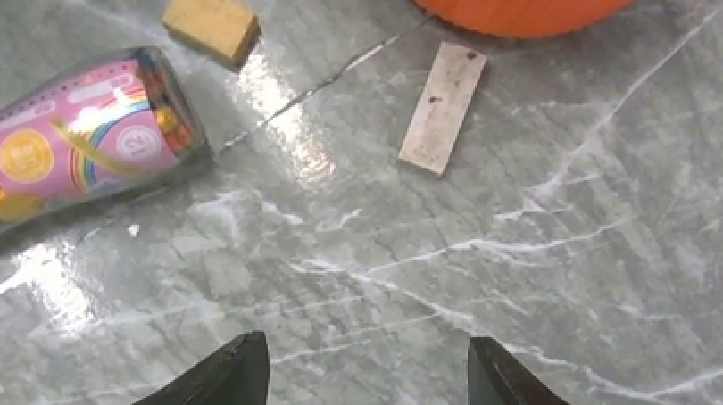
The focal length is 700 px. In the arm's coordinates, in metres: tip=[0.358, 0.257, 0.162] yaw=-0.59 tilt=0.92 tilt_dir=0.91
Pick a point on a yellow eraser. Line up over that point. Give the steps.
Yellow eraser: at (202, 16)
Where the gripper would land: (347, 323)
Gap right in the picture ≈ -0.060 m
Gap up in the picture ≈ 0.124 m
Picture right, in the arm's axes = (cos(yaw), sin(yaw)) = (cos(-0.59), sin(-0.59)) = (0.831, -0.556)
Picture up, in the arm's axes = (-sin(yaw), cos(yaw)) = (0.556, 0.831)
Move = gap right × picture right + gap up × picture up = -0.060 × (0.831, -0.556) + 0.124 × (0.556, 0.831) = (0.019, 0.136) m
Target = tip + move = (0.358, 0.257) + (0.019, 0.136) = (0.377, 0.393) m
Length of the move = √(0.019² + 0.136²) = 0.137 m
Lined up to begin with (within 0.02 m)? 0.137 ≥ 0.02, so no
